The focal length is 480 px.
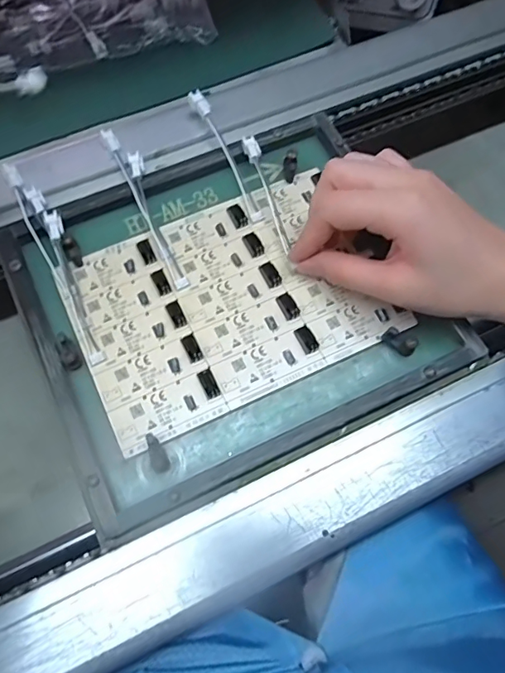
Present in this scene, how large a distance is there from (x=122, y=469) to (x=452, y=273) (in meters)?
0.20

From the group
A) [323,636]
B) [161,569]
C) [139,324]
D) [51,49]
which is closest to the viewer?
[161,569]

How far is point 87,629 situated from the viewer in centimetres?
22.5

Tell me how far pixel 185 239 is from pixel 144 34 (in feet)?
0.57

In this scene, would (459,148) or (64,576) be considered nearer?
(64,576)

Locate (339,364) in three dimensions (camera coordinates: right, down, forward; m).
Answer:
(0.052, 0.017, 0.292)

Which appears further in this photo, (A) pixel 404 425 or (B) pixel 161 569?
(A) pixel 404 425

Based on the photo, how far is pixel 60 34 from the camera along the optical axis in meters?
0.35

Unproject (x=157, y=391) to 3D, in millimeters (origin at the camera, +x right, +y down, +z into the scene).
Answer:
(-56, 33, 278)

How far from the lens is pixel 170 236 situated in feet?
1.03

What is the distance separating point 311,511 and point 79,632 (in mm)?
128

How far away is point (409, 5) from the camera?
0.44 metres

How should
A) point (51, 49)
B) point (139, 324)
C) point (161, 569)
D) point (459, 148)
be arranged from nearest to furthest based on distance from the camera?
1. point (161, 569)
2. point (139, 324)
3. point (51, 49)
4. point (459, 148)

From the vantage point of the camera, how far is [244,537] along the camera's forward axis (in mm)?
246

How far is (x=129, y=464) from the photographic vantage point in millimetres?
263

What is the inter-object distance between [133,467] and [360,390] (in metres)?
0.14

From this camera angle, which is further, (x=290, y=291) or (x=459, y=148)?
(x=459, y=148)

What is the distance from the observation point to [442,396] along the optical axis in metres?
0.28

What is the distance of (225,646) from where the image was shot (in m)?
0.42

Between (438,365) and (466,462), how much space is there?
5.5cm

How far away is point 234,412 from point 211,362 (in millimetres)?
33

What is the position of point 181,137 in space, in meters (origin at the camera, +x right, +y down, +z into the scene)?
(-0.050, -0.140, 0.334)

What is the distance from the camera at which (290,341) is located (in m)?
0.29
